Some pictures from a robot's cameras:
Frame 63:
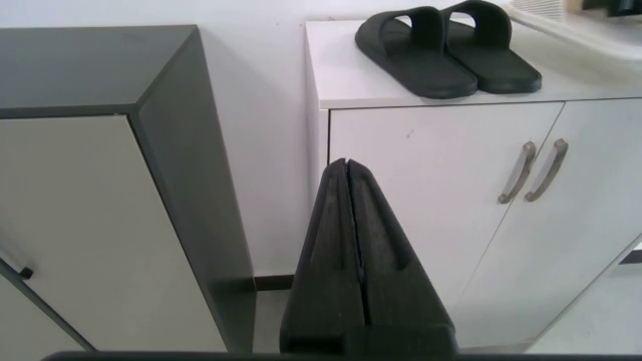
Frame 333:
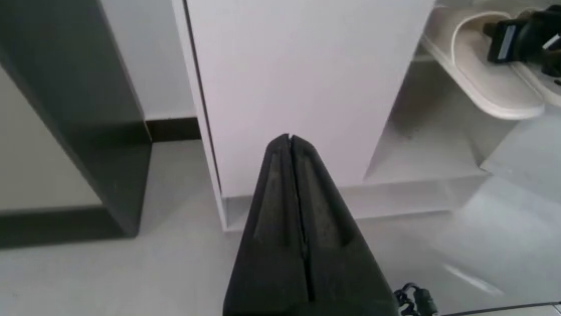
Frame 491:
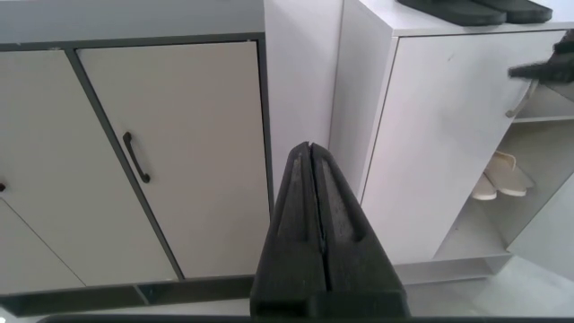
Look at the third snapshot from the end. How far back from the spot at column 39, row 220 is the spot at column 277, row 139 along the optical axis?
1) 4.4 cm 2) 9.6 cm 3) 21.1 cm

3)

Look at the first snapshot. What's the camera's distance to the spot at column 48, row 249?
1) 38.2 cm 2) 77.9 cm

1)

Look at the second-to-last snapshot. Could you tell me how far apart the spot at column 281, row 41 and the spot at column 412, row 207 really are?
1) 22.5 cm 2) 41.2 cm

2)

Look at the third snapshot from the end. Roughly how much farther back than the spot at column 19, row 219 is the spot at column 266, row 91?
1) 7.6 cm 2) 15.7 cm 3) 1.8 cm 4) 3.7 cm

2)

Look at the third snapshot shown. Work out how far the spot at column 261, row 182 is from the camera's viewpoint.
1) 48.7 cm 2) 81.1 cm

1)

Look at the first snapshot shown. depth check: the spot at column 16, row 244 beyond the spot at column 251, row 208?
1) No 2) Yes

1)

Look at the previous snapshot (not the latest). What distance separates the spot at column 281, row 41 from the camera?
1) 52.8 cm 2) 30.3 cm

2)

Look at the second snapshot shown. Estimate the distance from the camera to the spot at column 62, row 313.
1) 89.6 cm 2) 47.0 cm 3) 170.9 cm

2)

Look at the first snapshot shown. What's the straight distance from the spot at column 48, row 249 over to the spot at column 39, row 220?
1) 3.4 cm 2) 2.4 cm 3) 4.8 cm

3)

